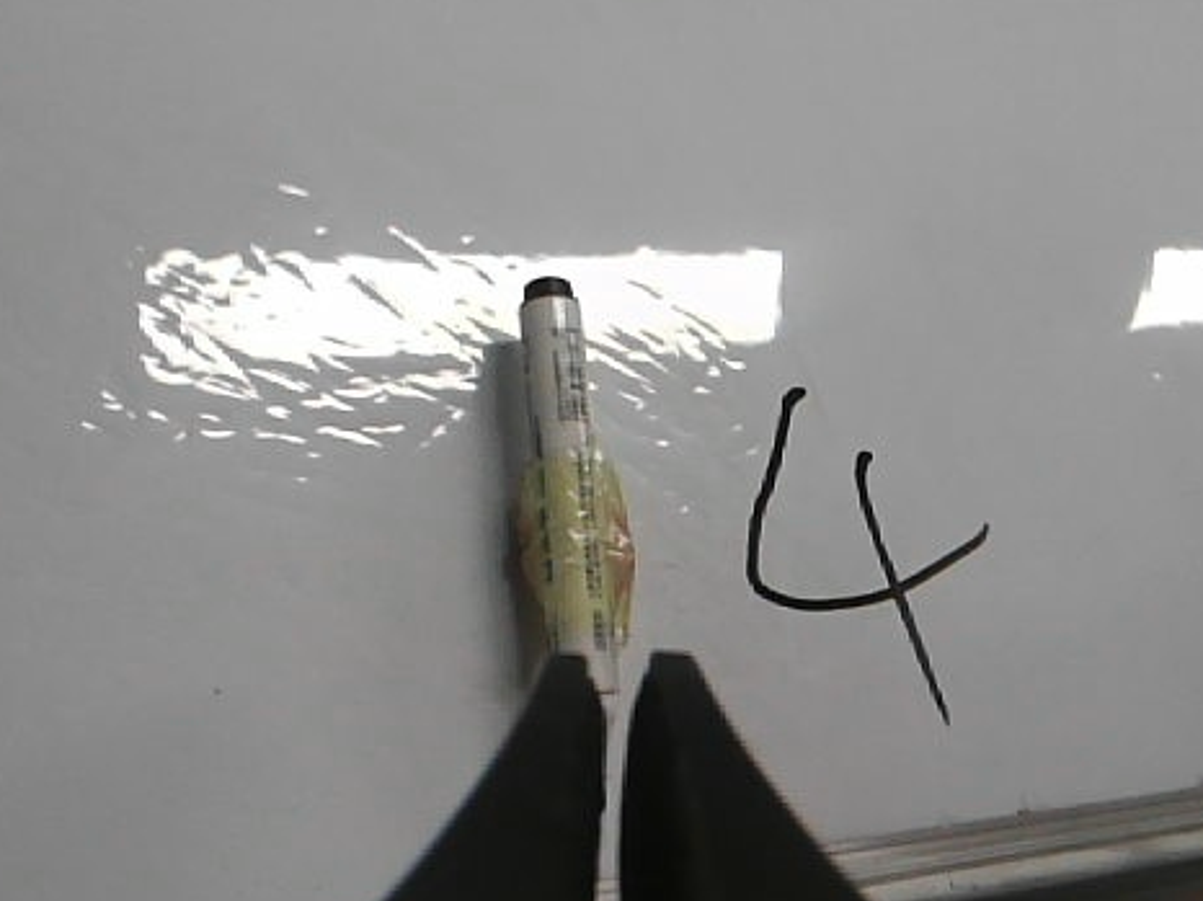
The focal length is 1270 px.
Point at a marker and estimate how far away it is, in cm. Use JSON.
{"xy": [574, 515], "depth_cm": 30.5}
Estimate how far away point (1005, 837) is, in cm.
34.0
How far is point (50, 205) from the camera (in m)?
0.310
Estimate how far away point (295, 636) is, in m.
0.297
